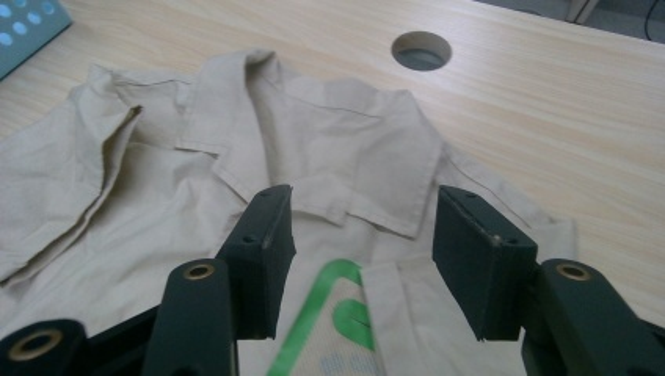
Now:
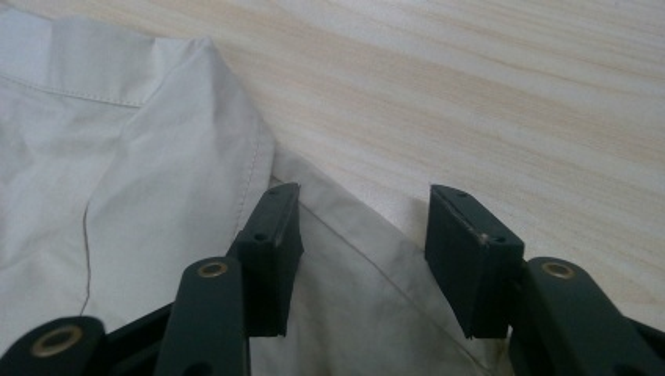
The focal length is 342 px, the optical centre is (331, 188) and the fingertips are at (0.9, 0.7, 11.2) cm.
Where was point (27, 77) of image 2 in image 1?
[315, 102]
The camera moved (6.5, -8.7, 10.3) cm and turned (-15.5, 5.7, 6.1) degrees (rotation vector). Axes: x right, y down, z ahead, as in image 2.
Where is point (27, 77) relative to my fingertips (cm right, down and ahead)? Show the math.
In image 1: (315, 102)
Lens distortion: small
With the camera's turn undone = (315, 102) rotated by (15.5, -5.7, -6.1) degrees = (261, -3)
Parallax in x = 261 - 27 = 234 px
Pixels from centre = 261 - 331 = -70 px
Depth = (focal length * move right - pixels from centre * move ahead) / parallax = (342 * 6.5 - (-70) * 10.3) / 234 = (2223 - (-721)) / 234 = 2944 / 234 = 12.6 cm
Right of the camera = (x - centre x) * depth / focal length = (27 - 331) * 12.6 / 342 = -11.2 cm
Down from the camera = (y - centre y) * depth / focal length = (77 - 188) * 12.6 / 342 = -4.1 cm
From the fingertips = (right, down, depth) - fingertips = (-11.2, -4.1, 12.6) - (0.9, 0.7, 11.2) = (-12.1, -4.8, 1.4) cm
Is that point where the fingertips would close? no
